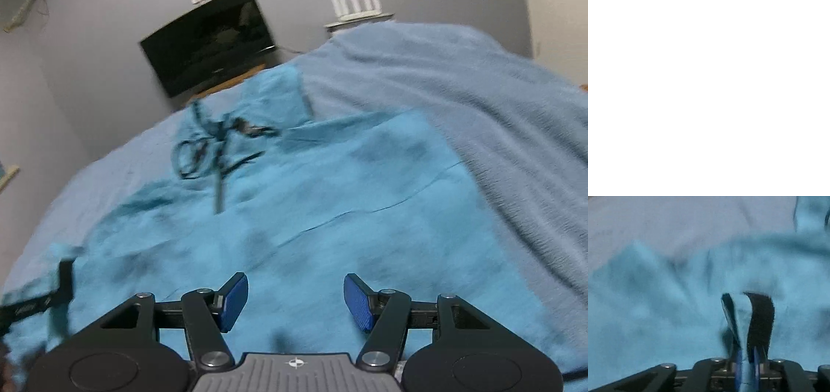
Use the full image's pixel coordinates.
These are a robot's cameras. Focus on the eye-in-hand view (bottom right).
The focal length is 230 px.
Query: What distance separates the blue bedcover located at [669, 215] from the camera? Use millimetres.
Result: ~517 mm
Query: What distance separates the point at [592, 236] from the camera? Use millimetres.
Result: ~502 mm
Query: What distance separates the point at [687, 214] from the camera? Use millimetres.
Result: ~509 mm
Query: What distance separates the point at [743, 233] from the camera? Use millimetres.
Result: ~409 mm
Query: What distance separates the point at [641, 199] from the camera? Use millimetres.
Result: ~664 mm
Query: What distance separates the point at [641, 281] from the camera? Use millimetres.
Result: ~272 mm
